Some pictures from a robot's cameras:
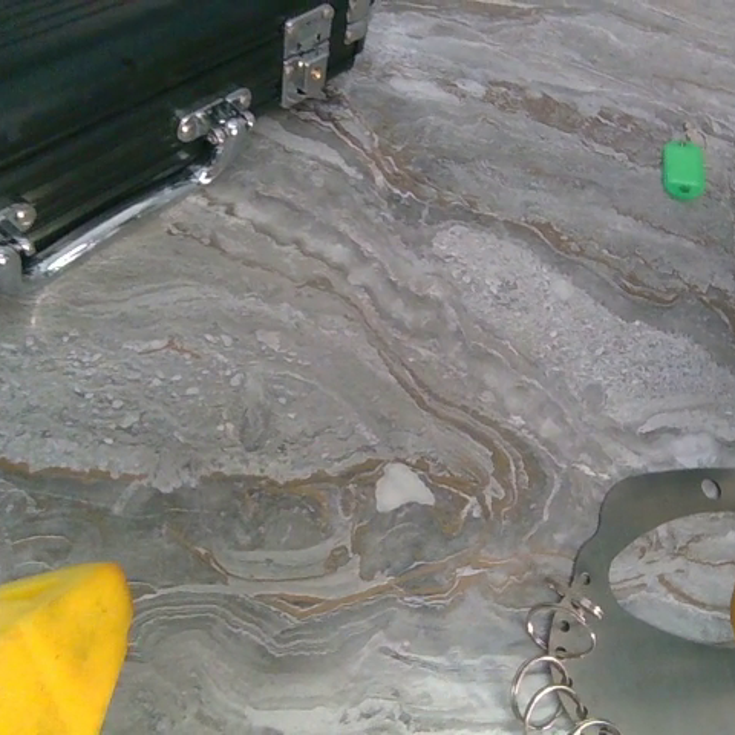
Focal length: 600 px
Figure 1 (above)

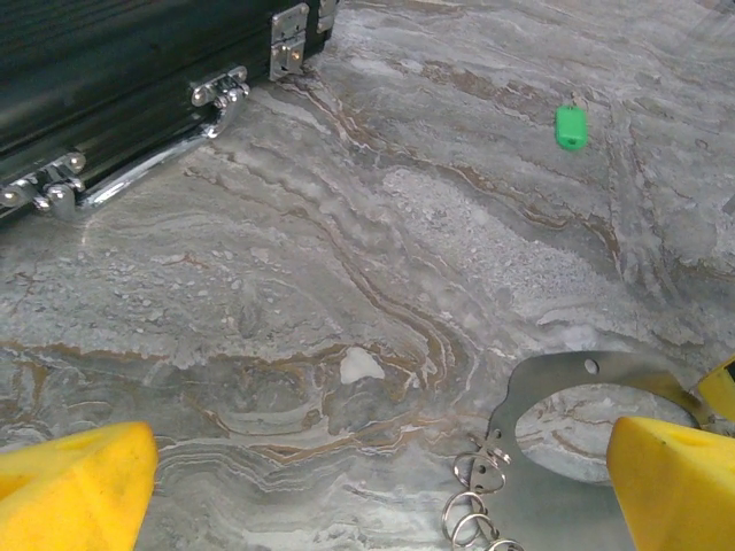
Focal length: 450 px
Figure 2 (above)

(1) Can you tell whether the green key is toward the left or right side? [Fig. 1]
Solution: right
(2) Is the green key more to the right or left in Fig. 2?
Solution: right
